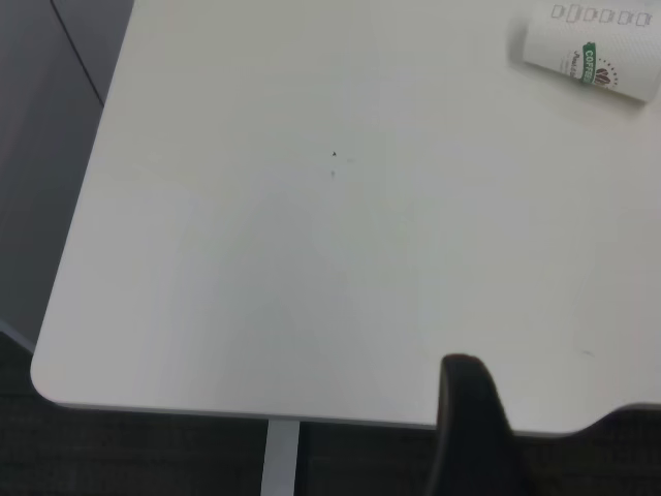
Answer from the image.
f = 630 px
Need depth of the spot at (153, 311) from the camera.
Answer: 19.7 inches or so.
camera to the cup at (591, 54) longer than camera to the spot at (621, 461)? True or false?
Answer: false
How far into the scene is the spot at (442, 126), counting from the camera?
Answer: It's roughly 22.6 inches from the lens.
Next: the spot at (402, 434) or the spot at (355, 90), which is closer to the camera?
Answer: The nearer one is the spot at (355, 90).
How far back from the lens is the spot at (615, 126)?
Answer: Close to 22.5 inches.
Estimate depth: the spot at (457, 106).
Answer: It's roughly 23.0 inches from the lens.
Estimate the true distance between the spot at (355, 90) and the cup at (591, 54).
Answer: Best guess: 8.1 inches.
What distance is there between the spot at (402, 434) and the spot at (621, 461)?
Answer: Roughly 16.0 inches in a straight line.
